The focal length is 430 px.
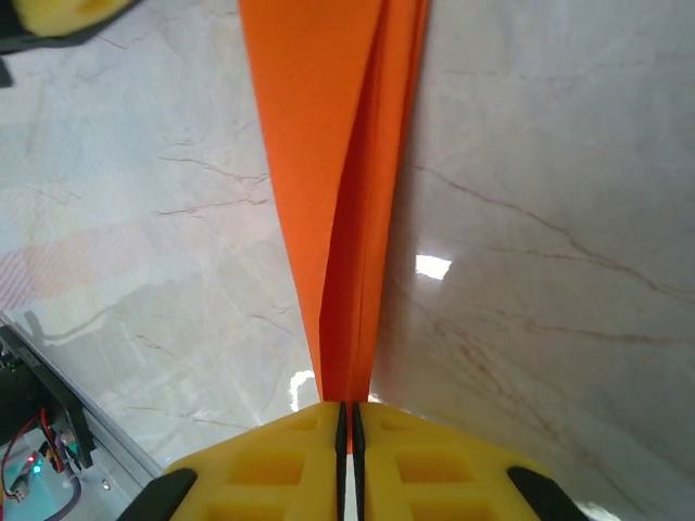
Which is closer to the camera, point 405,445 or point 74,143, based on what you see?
point 405,445

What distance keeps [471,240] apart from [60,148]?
0.19 m

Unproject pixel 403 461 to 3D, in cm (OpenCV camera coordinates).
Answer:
(1.0, 3.2, 6.9)

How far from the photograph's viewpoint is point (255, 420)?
146 mm

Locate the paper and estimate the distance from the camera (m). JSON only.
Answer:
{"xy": [338, 163], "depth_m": 0.079}

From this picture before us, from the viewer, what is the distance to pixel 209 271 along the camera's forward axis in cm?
13.4

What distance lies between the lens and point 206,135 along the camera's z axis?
0.11m

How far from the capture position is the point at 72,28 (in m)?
0.08

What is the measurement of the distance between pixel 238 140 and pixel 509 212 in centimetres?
6.7

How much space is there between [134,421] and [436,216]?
24.2cm

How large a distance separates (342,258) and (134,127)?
0.09 metres

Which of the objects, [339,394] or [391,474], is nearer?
[391,474]

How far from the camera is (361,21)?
0.218ft

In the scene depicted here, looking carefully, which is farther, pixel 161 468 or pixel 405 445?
pixel 161 468

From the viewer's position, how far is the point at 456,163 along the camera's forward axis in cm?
7.0

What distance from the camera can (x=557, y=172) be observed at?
0.06 meters

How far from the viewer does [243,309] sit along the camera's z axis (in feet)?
0.42

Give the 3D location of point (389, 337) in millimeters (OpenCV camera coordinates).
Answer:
(10, 16, 93)
